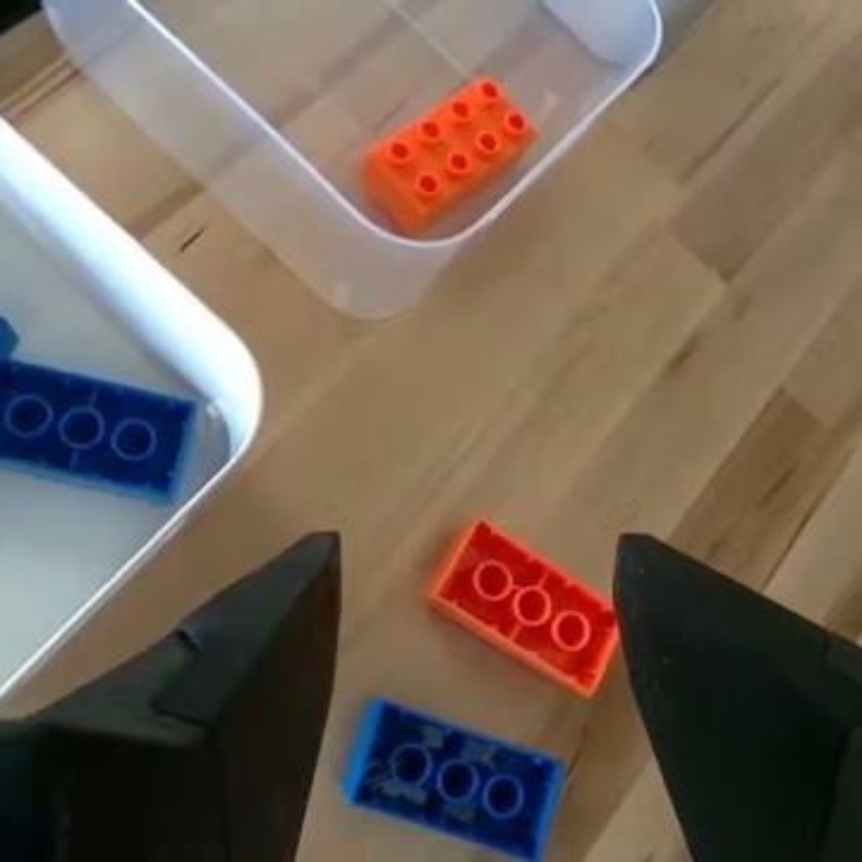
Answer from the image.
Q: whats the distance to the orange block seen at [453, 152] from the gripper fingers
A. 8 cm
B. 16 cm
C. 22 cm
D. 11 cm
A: C
